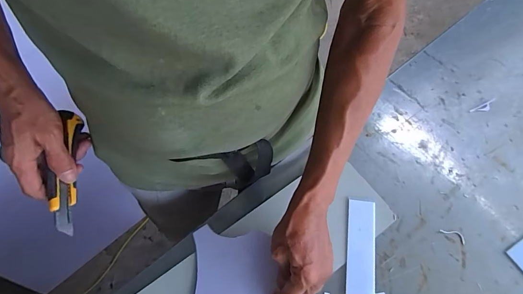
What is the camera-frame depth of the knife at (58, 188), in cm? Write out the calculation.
Opposite edges: (69, 110), (57, 230)
Real size parallel to the image plane ≈ 15.2 cm
Size in the image = √((69 - 57)² + (230 - 110)²) = 121 px
Focal length ≈ 320 px
Distance = focal length × real size / size in the image = 320 × 15.2 / 121 = 40.2 cm
